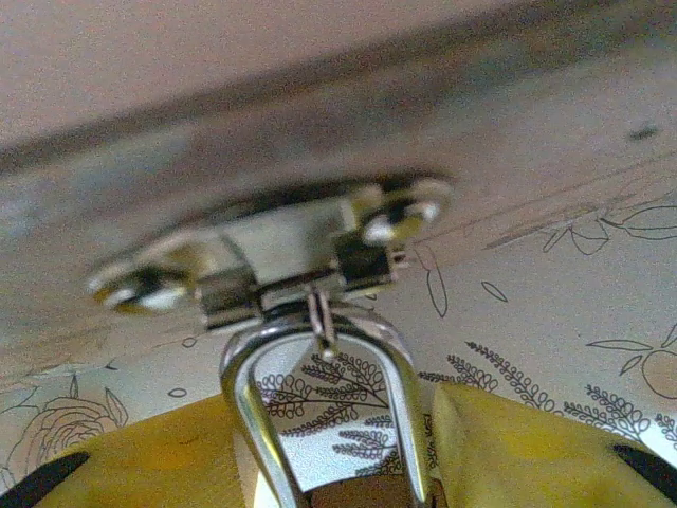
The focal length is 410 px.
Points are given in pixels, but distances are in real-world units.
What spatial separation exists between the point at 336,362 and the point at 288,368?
0.012 meters

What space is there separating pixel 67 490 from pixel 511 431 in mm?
69

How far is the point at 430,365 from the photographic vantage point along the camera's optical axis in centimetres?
9.7

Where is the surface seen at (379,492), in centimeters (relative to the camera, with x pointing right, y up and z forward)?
(0.8, -5.2, 9.0)

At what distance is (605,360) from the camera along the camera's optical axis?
0.096 meters

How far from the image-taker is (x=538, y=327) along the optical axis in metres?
0.098

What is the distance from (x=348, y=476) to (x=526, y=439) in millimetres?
42

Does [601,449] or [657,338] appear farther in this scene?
[657,338]

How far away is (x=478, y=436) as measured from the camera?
2.66 inches

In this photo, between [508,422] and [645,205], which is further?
[645,205]

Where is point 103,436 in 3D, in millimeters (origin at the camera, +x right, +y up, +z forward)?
(-41, -31, 70)

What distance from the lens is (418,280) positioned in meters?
0.101

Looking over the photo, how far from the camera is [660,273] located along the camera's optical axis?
0.325ft

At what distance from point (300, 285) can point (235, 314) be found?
0.011m

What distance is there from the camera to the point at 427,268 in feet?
0.321

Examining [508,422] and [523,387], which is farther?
[523,387]

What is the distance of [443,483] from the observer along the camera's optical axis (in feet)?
0.284
